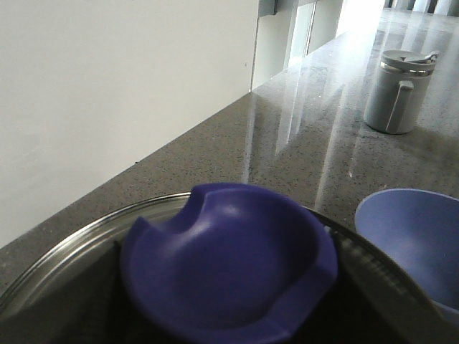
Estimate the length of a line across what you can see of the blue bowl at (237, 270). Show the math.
True size: about 5.8 cm
Edge pixels: (121, 263), (336, 263)
Size in the image = 336 - 121 = 215 px
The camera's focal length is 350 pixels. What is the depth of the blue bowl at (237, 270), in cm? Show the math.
Depth = focal length * true size / size in the image = 350 * 5.8 / 215 = 9.4 cm
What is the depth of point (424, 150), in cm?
56.1
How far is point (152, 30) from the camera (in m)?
0.413
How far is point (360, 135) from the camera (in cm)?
59.1
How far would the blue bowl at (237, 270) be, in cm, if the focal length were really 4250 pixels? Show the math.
Depth = focal length * true size / size in the image = 4250 * 5.8 / 215 = 114.7 cm
